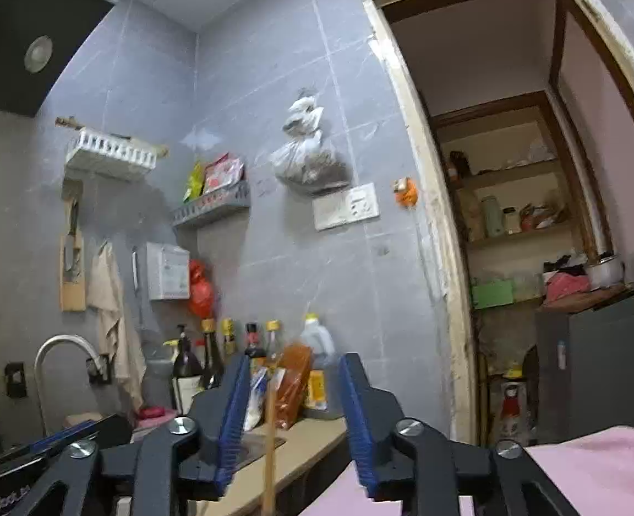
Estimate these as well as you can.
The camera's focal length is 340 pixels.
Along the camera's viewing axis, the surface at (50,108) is 66.0 cm out.
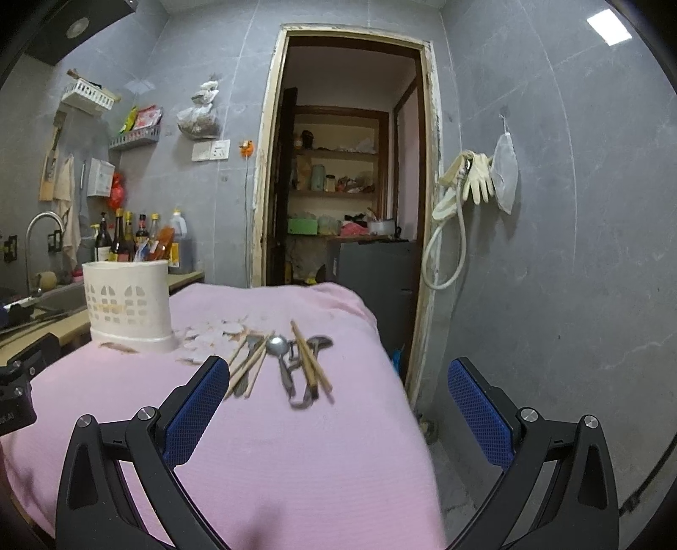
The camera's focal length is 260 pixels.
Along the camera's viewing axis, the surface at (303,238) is 230.6 cm out.
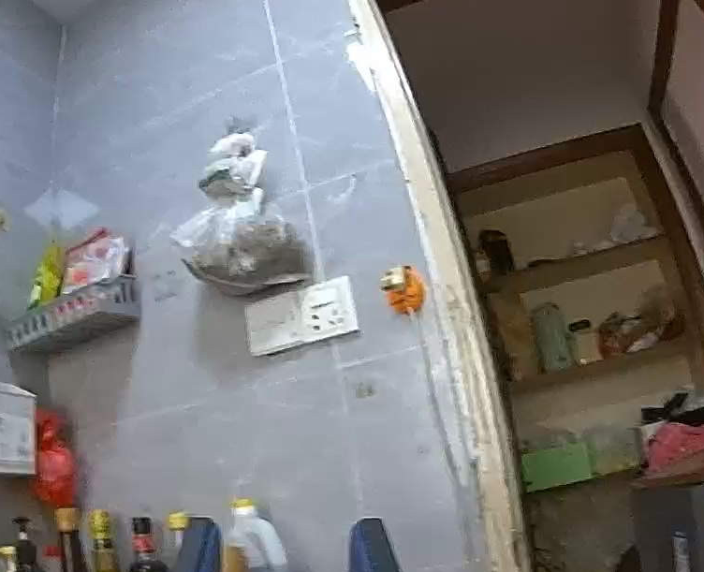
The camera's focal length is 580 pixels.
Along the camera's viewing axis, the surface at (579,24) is 176.6 cm out.
